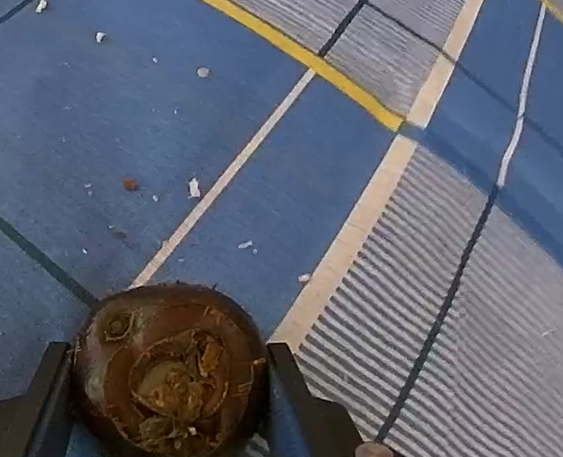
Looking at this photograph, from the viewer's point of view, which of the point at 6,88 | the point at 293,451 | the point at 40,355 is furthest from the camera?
the point at 6,88

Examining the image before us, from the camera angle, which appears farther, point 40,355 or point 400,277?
point 400,277

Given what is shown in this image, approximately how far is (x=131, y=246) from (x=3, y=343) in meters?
0.04

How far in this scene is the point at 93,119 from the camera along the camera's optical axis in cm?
14.1

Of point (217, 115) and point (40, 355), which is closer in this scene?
point (40, 355)

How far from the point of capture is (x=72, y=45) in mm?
149

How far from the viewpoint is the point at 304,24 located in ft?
0.59

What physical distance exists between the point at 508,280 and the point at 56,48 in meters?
0.17

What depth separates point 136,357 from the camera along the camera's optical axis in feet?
0.33

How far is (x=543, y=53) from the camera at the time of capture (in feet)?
0.72

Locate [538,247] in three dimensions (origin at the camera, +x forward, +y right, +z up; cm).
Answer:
(17.1, 9.4, -0.7)

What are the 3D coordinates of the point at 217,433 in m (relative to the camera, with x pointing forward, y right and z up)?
(0.098, -0.012, -0.041)

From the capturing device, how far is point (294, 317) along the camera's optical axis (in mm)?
135

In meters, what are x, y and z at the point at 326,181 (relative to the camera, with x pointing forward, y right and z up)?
(0.155, 0.014, 0.014)

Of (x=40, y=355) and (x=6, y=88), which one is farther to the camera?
(x=6, y=88)

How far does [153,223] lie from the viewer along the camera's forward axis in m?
0.13

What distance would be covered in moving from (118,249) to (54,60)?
0.07 metres

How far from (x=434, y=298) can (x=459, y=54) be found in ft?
0.35

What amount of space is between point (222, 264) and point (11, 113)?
0.250ft

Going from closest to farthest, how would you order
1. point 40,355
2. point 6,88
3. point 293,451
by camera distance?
point 293,451, point 40,355, point 6,88

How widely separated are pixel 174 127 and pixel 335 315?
70mm

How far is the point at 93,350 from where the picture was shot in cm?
10.1

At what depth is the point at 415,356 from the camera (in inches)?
5.57
